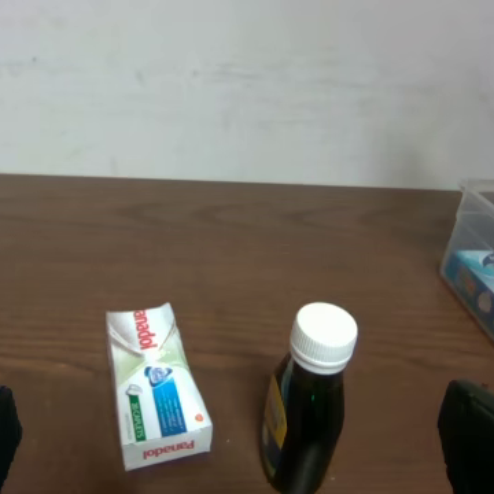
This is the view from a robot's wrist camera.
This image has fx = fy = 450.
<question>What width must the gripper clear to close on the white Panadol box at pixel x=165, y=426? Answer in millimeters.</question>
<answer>Close to 47 mm.</answer>
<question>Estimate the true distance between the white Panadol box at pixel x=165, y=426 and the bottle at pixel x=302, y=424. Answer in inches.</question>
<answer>Just about 3.0 in.</answer>
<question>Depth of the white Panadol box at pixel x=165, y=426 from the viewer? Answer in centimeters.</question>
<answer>Around 24.7 cm.</answer>
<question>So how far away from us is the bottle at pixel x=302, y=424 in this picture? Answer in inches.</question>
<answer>8.7 in.</answer>
